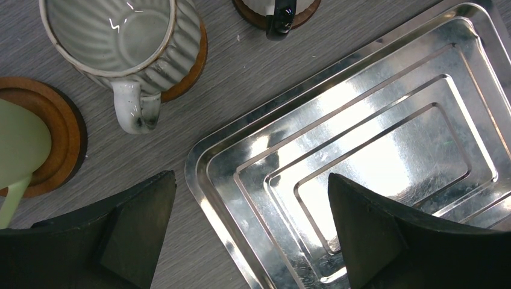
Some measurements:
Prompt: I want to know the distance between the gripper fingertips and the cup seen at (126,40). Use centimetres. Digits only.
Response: 17.9

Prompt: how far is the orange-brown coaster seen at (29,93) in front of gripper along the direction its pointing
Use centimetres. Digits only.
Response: 10.2

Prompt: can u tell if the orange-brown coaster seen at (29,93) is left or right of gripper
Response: left

